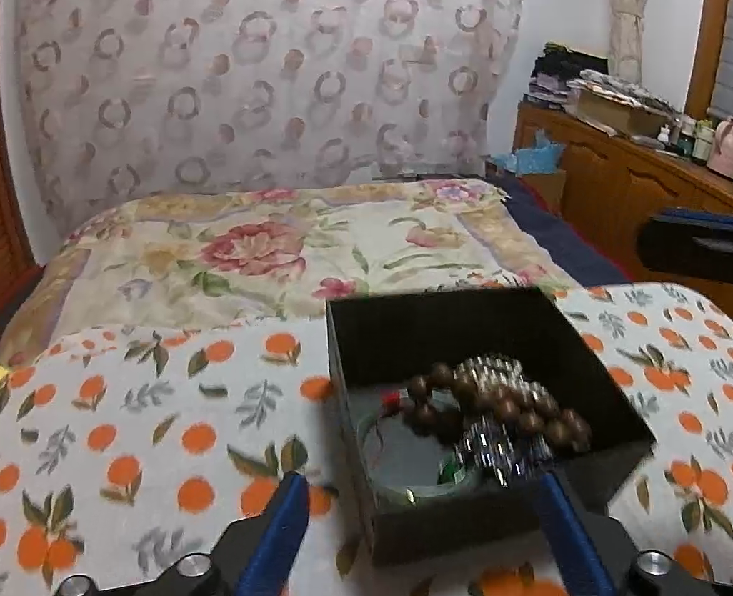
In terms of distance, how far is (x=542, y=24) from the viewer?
5.970 feet

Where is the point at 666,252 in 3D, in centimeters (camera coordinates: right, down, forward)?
(9.7, -1.9, 12.0)

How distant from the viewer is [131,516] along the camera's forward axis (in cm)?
18.0

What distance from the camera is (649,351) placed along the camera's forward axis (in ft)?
0.962

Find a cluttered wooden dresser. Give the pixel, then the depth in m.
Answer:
(640, 181), 1.384 m

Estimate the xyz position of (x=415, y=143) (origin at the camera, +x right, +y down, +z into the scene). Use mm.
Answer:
(218, -760, 2048)

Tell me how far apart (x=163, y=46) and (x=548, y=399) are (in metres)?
2.001

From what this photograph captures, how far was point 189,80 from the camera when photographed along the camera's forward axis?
1.639 m

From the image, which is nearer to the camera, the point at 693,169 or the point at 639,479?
the point at 639,479

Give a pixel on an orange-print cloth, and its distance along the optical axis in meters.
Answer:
(140, 452), 0.214 meters

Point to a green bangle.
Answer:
[408, 493]

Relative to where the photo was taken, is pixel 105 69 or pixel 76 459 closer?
pixel 76 459

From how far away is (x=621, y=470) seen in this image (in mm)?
159

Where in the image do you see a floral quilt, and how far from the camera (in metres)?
(297, 252), 1.023 metres

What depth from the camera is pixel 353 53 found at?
176.6cm

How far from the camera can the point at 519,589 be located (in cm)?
15.2

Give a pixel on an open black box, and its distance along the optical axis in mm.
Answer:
(436, 320), 250 mm

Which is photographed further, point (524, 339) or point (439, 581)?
point (524, 339)

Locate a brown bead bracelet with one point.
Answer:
[501,406]

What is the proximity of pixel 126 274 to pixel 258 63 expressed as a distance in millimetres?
1243

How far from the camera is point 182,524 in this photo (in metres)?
0.179

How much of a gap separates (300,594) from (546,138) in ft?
7.037

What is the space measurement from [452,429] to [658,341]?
0.702ft
